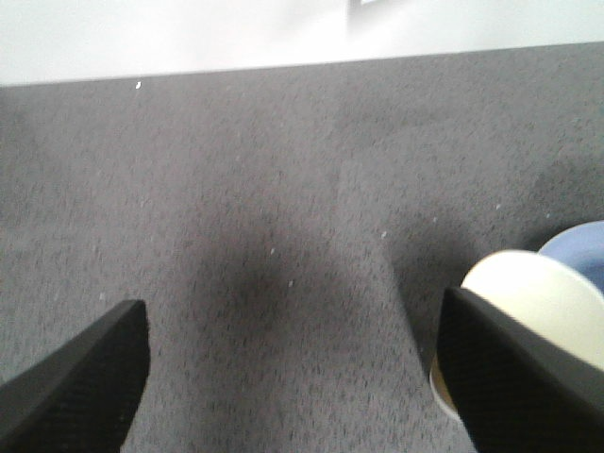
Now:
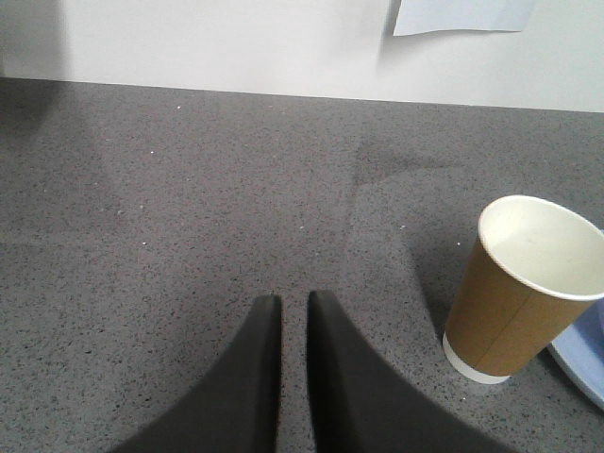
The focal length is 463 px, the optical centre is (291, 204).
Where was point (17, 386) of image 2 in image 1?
out of view
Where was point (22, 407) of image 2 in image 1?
out of view
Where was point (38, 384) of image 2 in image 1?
out of view
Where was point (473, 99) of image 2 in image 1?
[458, 46]
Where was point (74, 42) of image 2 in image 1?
out of view
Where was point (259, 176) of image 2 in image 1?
[221, 187]
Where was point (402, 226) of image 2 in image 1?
[382, 234]
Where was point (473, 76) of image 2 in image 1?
[457, 22]
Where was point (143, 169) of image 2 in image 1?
[93, 198]
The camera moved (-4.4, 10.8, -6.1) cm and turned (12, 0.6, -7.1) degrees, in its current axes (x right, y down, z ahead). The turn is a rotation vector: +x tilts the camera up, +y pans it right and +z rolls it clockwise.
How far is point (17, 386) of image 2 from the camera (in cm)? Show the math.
In image 1: out of view, so can't triangulate
Depth by eye ≈ 33.3 cm
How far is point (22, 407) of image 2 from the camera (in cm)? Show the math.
In image 1: out of view, so can't triangulate
Depth by eye ≈ 32.2 cm
